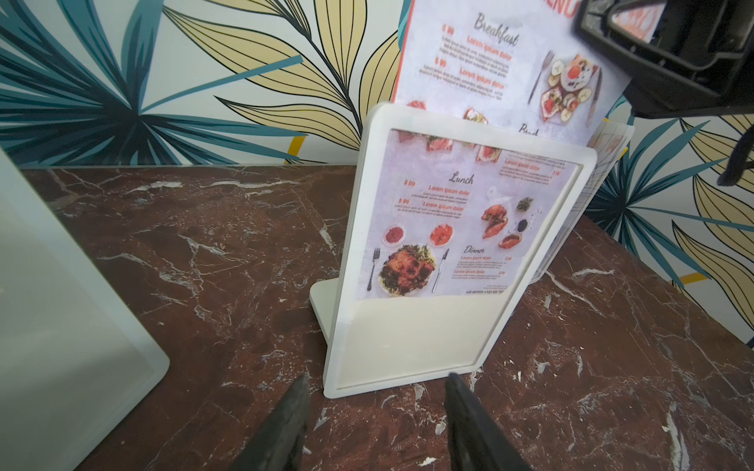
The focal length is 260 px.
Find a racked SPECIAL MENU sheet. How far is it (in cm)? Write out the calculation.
Position in the image: (464, 203)
Edge pixels: (453, 294), (482, 146)
Span in the image = sqrt((482 - 453)^2 + (294 - 146)^2) = 151 px
Physical span: about 10.6 cm
Depth = focal length * physical span / span in the image = 260 * 10.6 / 151 = 18.3 cm
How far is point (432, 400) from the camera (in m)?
0.25
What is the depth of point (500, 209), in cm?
17.6
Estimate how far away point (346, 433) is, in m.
0.22
